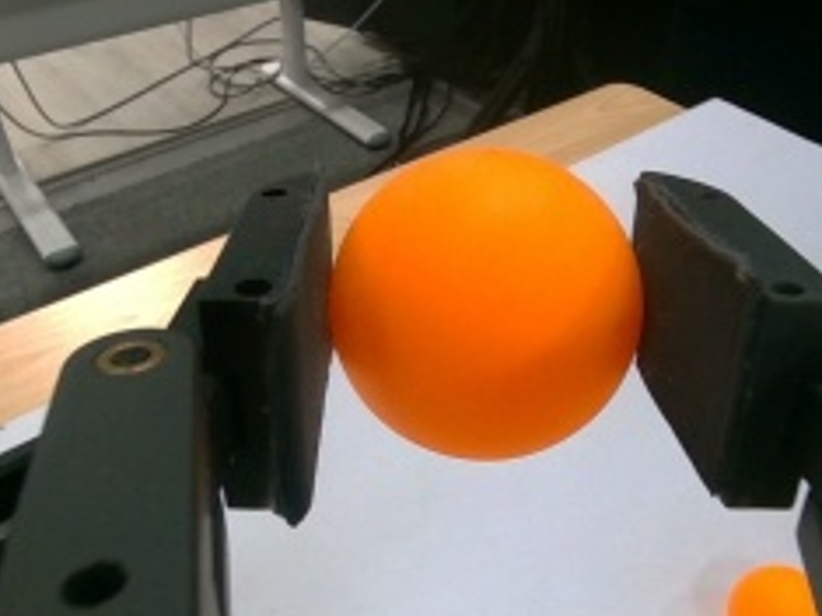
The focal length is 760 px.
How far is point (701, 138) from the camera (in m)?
0.614
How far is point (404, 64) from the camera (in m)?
2.269
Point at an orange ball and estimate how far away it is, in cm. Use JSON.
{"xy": [487, 306], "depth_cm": 10.0}
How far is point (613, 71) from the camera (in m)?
1.647
